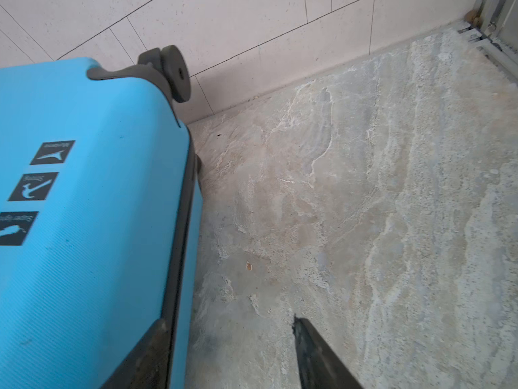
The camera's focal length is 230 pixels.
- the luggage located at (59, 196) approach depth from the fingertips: 0.055 metres.
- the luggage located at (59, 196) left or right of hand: Left.
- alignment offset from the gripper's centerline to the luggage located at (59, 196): Left: 0.092 metres and up: 0.033 metres.
